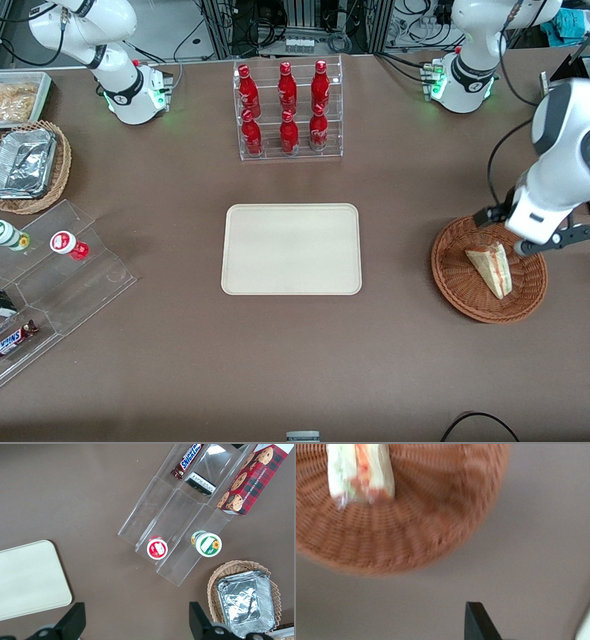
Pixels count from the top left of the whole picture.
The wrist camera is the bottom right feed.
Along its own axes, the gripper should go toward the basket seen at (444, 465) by 70 millimetres to the right and 59 millimetres up.
